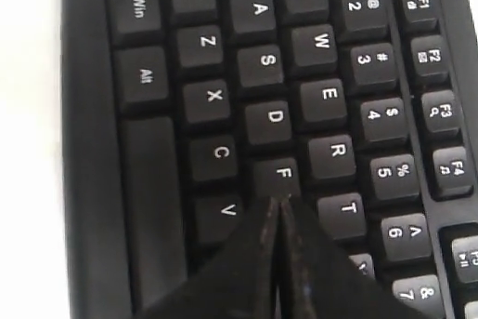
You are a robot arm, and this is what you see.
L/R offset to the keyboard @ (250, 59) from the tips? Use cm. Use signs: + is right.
-0.9
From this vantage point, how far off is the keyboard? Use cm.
15.1
